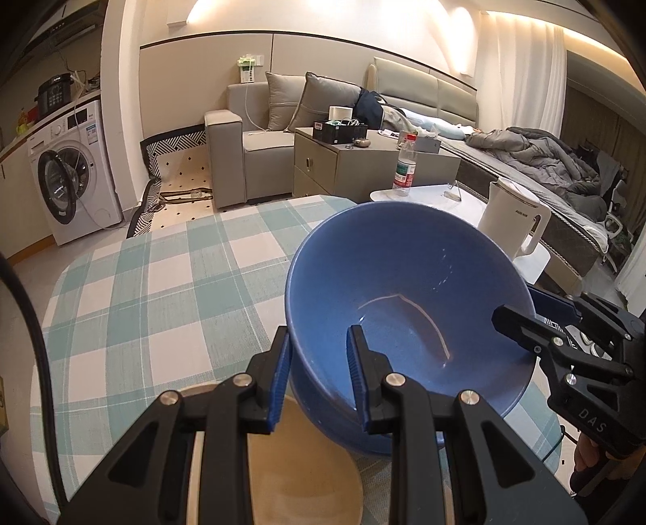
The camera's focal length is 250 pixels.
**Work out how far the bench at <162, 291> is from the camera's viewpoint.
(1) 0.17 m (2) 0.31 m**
2

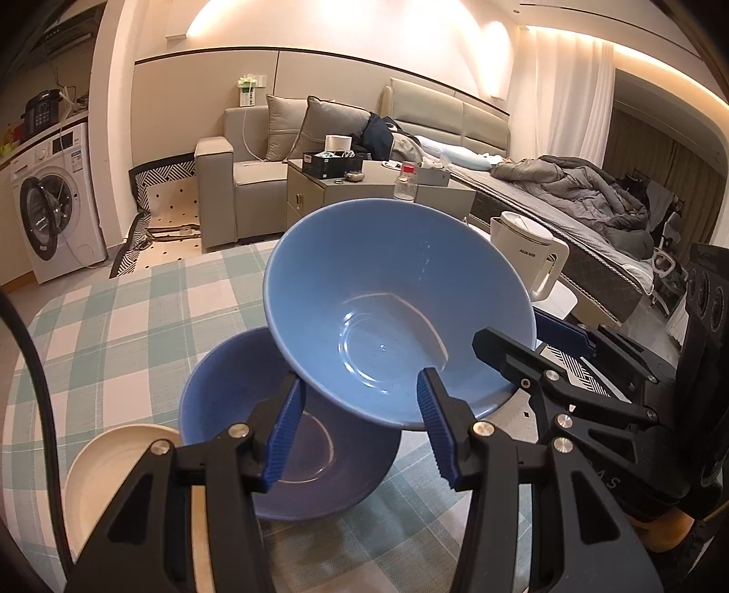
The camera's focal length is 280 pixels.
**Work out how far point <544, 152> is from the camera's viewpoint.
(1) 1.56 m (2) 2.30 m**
2

